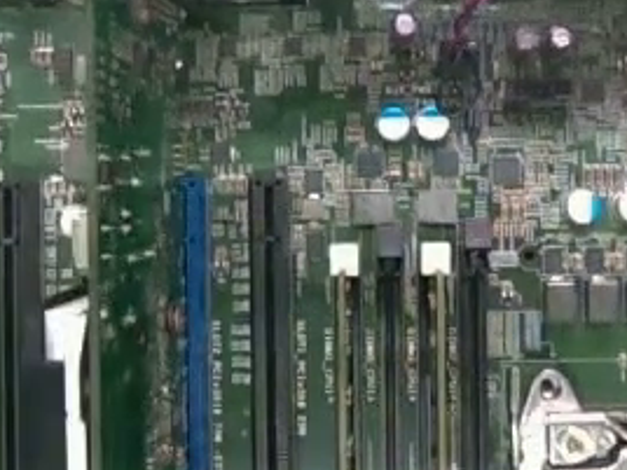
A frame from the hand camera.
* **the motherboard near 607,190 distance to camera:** 22.3 cm
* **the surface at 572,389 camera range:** 22.4 cm
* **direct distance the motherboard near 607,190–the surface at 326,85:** 7.4 cm
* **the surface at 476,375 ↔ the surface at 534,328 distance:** 1.8 cm
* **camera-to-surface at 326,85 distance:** 22.8 cm
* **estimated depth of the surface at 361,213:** 22.5 cm
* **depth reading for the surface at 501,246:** 22.6 cm
